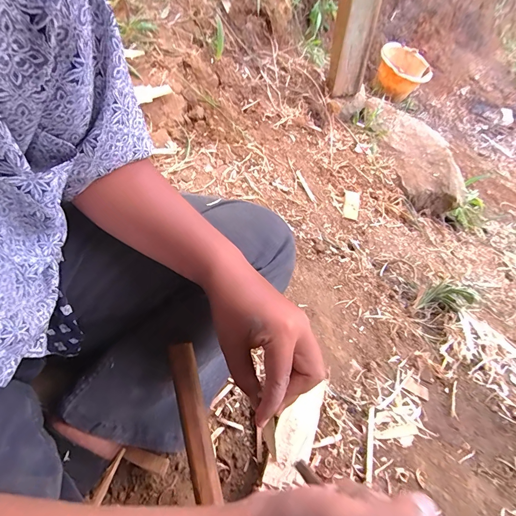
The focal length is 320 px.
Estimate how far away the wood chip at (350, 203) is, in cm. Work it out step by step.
Endpoints: (353, 191), (349, 219)
True size ≈ 6.8 cm
Apparent size = √((353 - 349)² + (219 - 191)²) = 28 px
Distance from the camera = focal length × true size / apparent size = 320 × 6.8 / 28 = 77.7 cm
